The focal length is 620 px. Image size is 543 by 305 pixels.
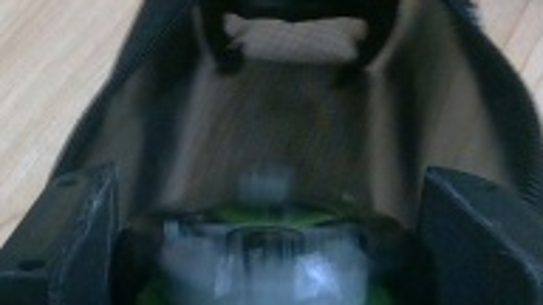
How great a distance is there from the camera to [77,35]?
226mm

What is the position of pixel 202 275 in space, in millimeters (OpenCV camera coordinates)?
(-11, 18, 91)

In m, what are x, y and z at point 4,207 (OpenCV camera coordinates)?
(-0.086, 0.018, 0.189)

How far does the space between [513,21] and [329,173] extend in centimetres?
9.5

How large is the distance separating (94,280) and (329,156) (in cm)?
11.8

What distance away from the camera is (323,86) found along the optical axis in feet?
0.678

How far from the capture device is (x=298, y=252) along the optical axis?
0.300ft

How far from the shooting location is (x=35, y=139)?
0.663ft

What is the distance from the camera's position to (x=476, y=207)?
91 millimetres

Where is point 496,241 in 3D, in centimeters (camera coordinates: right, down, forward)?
(2.9, 1.2, 8.3)

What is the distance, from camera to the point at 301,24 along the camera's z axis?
0.205 meters

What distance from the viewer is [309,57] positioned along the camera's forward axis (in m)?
0.211

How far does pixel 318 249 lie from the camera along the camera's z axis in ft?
0.303

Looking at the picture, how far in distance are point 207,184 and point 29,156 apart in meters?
0.063

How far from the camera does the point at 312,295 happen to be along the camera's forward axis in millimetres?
91
